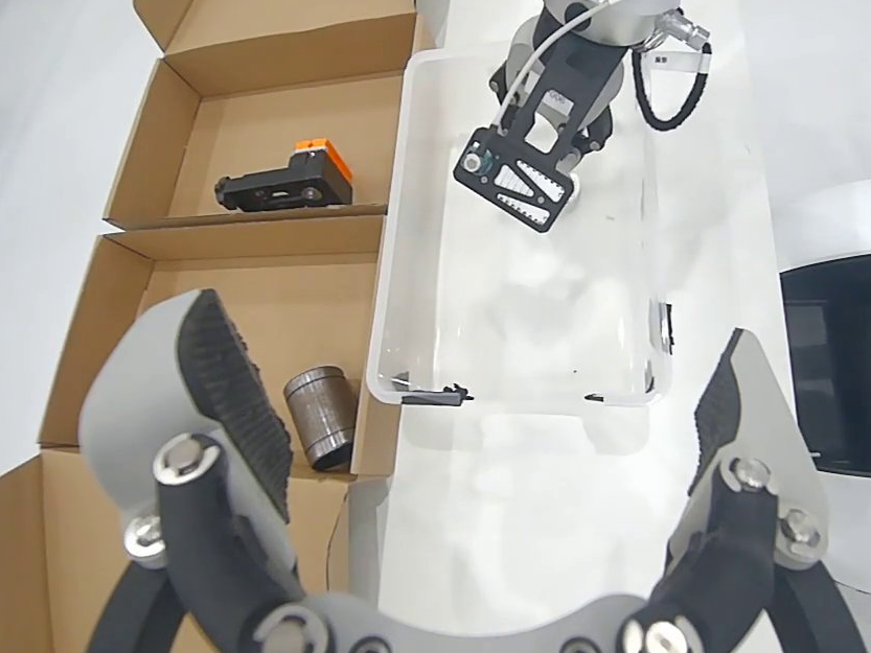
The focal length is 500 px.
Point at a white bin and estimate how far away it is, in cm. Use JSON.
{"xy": [516, 316], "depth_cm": 43.2}
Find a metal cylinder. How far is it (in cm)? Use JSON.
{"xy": [320, 399], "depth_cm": 39.5}
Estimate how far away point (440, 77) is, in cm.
43.4
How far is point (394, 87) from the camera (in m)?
0.54
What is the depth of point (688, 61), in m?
0.28
